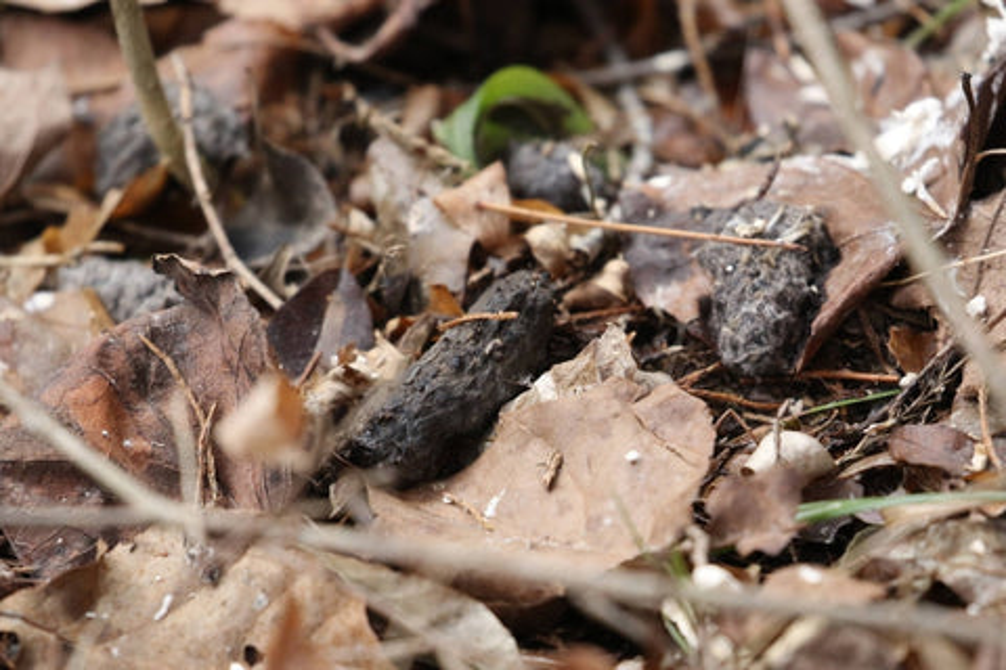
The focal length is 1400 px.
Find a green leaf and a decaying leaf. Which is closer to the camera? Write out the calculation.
Green leaf: pixel (510, 114), depth ≈ 35.8 cm
Decaying leaf: pixel (589, 482), depth ≈ 25.8 cm
Compare the depths: 25.8 < 35.8
Closer to the camera: decaying leaf
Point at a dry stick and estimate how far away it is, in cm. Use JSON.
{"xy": [627, 227], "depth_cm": 31.0}
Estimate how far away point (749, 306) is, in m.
0.281
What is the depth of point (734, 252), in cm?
29.2
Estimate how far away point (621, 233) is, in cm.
31.8
